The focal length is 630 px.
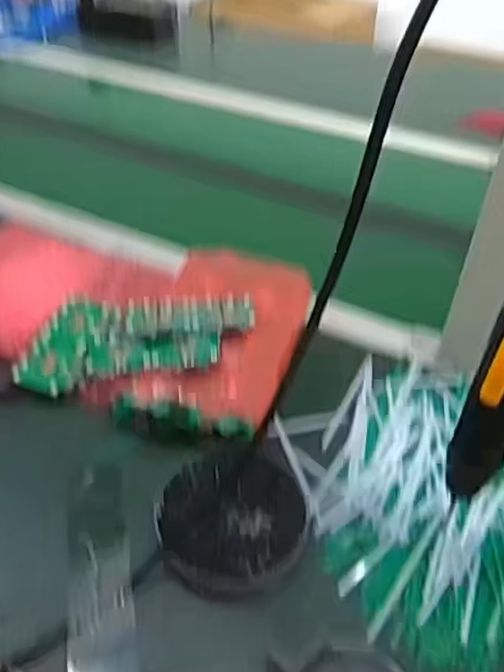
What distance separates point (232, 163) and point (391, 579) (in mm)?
787

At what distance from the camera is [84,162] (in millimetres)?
1024

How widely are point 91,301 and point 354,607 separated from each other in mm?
381

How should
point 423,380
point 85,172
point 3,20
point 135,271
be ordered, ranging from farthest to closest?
point 3,20 → point 85,172 → point 135,271 → point 423,380

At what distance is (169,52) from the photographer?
49.54 inches

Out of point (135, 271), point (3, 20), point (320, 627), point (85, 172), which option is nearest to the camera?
point (320, 627)

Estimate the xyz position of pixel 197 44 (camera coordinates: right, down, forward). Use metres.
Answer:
(-0.115, -0.616, 1.282)

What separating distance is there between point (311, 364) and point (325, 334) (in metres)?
0.033

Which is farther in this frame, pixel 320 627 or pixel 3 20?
pixel 3 20

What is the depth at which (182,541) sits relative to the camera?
0.471 metres

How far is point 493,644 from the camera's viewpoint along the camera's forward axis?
445 mm

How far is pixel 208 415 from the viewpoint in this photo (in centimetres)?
52.4

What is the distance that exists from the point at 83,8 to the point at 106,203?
481 millimetres

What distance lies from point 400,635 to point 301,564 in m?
0.077

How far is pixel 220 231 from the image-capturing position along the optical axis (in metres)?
1.127

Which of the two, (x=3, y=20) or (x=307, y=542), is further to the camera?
(x=3, y=20)

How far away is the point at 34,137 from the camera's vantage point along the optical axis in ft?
3.184

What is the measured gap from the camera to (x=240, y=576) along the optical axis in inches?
18.23

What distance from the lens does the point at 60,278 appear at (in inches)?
26.03

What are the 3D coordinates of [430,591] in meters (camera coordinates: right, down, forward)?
(0.124, 0.177, 0.463)

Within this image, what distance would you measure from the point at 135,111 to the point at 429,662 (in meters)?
0.884

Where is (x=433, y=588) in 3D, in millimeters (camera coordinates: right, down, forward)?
(127, 175, 465)

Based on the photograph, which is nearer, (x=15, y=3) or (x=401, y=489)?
(x=401, y=489)
